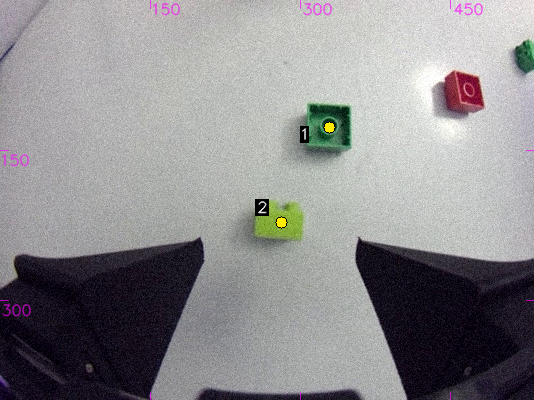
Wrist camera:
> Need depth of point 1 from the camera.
175 millimeters
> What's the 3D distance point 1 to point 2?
78 millimeters
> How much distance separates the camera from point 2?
164 millimeters
